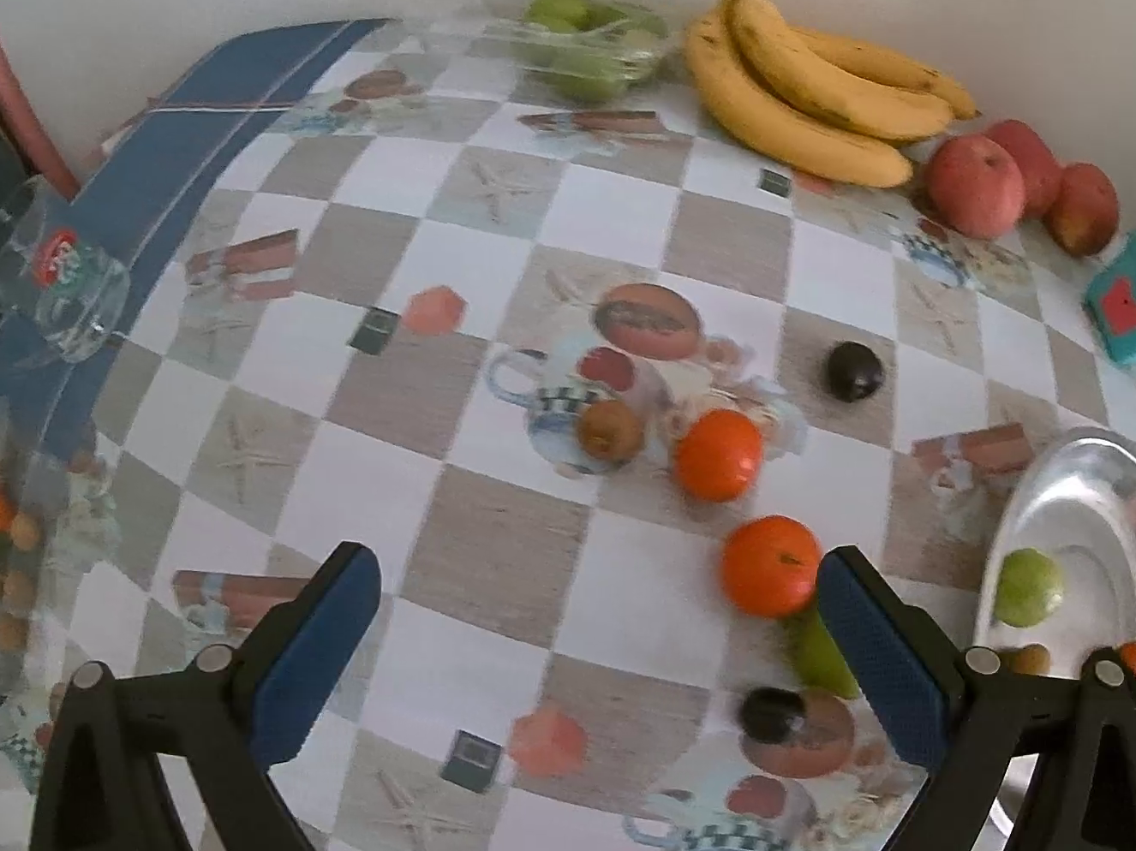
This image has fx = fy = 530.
Would a ruler show the kiwi as wider than 1 centimetre? Answer: Yep.
Q: distance between the green mango at (821,655) and the kiwi at (608,430), in centimeters? Answer: ~12.1 centimetres
Please report the distance between the lens and the kiwi. Report lengths in centimeters. Answer: I'd estimate 20.5 centimetres.
